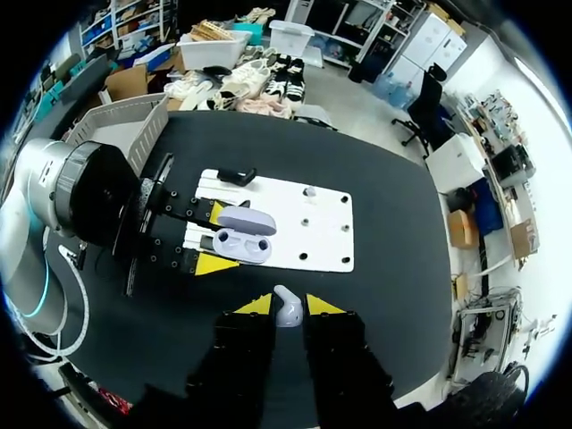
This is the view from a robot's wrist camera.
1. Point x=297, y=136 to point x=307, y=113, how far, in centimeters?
Best guess: 134.9 centimeters.
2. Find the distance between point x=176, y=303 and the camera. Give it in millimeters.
Depth: 247 millimeters.
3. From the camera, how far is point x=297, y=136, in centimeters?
Around 40.8 centimeters.
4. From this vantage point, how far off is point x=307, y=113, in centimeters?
Point x=307, y=113 sits about 148.5 centimeters away.
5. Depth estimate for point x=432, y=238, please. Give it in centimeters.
41.7 centimeters, roughly.
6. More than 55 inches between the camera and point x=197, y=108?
Nope.
